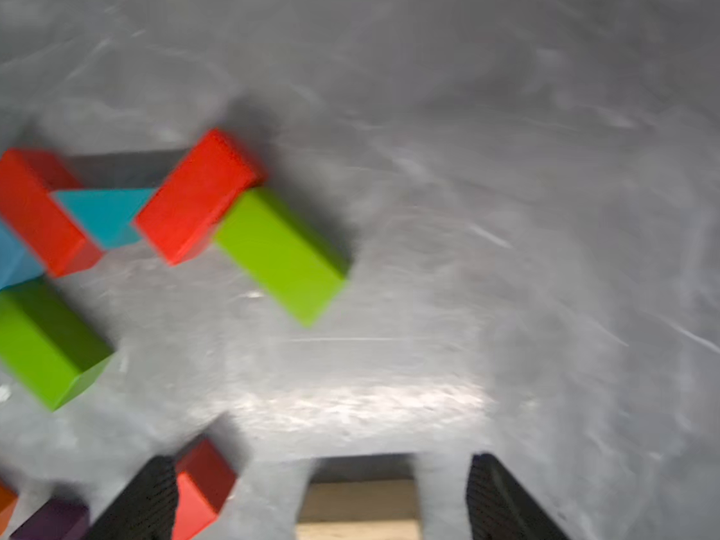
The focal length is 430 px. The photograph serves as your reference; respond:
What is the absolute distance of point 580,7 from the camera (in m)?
0.20

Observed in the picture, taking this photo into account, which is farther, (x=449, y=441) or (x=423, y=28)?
(x=449, y=441)

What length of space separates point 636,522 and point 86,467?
0.30 m

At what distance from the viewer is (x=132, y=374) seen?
24.4 cm

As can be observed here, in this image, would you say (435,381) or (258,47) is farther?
(435,381)

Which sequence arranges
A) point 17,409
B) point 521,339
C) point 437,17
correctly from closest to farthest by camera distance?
point 437,17, point 521,339, point 17,409

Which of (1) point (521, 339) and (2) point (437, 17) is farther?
(1) point (521, 339)

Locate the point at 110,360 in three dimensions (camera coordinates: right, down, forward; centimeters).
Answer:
(-14.9, 5.0, 24.4)

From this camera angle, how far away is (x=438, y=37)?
0.674ft

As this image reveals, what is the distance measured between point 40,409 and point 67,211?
132 millimetres

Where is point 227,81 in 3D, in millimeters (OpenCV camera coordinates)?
(-69, -92, 212)

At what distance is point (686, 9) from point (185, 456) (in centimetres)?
31.3

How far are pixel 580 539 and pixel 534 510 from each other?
20.1 centimetres

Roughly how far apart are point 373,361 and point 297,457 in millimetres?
69

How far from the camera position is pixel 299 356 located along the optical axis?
23.6cm

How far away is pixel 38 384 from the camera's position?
0.22m

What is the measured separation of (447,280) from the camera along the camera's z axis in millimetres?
225

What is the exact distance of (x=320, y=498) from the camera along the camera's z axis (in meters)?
0.23

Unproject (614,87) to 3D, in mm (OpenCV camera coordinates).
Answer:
(112, -77, 207)

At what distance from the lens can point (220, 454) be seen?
249 mm

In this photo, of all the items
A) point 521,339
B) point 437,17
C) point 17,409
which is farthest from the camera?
point 17,409

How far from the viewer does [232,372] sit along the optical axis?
0.789ft

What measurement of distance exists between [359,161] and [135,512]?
169 millimetres
